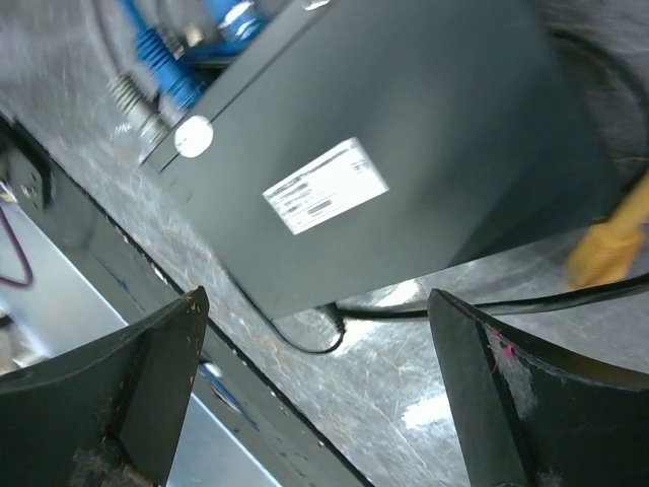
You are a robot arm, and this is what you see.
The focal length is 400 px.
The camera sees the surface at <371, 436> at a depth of 26.6 centimetres.
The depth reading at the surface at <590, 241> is 12.4 centimetres.
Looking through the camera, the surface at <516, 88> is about 9.8 centimetres away.
